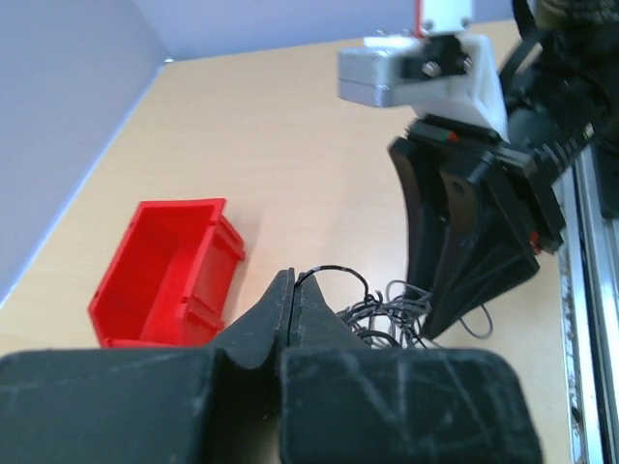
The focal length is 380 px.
Is the distance from the camera to the spot at (x=203, y=137) greater than the distance to the spot at (x=355, y=135)? -> Yes.
Measure the straight-line distance from the spot at (x=451, y=229) to the spot at (x=203, y=137). -> Best guess: 20.2 inches.
Okay, how far behind the spot at (x=444, y=220) does the spot at (x=257, y=99) sit? -> That's about 16.2 inches.
From this vantage point, how far off is the spot at (x=298, y=257)? -> Somewhere near 17.5 inches.
Measured from the camera, is the spot at (x=160, y=344) farther than the spot at (x=451, y=229)? -> Yes.
